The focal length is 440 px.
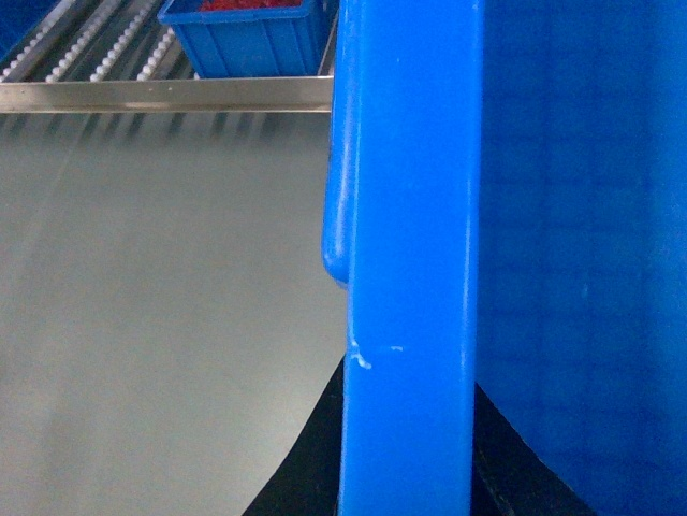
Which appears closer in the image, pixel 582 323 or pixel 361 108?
pixel 361 108

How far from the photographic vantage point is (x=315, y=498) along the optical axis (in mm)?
63

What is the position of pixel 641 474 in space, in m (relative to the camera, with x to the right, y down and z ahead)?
(0.124, 0.090, 0.185)

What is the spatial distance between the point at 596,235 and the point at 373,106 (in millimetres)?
179

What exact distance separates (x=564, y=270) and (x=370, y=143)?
0.17 meters

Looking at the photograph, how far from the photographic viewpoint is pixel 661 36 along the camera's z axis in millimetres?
202

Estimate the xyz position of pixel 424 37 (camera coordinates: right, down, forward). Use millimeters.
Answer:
(10, -34, 63)

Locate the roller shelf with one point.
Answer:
(98, 48)

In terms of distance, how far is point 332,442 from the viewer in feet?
0.23

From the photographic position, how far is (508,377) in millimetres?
199

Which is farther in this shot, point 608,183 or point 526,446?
point 608,183

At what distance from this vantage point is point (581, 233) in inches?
8.03

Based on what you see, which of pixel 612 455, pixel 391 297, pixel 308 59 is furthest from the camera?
pixel 308 59

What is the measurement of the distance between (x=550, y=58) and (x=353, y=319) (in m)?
0.21

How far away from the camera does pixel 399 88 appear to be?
0.06 metres

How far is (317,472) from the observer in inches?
2.60

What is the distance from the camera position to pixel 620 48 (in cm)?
20.8

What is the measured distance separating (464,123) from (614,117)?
19.0 centimetres
